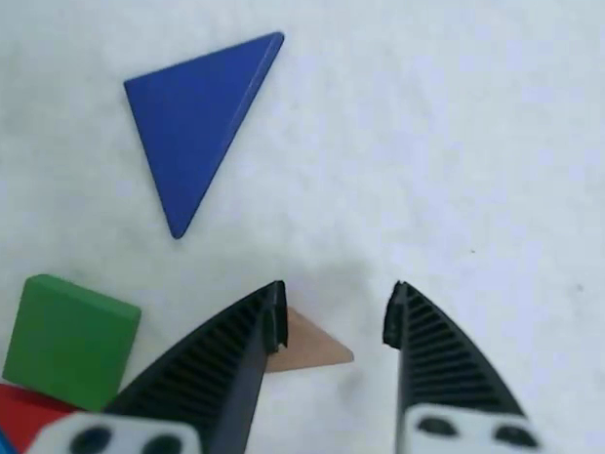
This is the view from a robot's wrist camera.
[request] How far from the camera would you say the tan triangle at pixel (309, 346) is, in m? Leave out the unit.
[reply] 0.137
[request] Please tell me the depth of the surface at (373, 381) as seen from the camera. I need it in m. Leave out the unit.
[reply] 0.139
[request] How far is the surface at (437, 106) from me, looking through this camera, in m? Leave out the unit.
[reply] 0.125
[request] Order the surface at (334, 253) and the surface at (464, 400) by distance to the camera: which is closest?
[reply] surface at (464, 400)
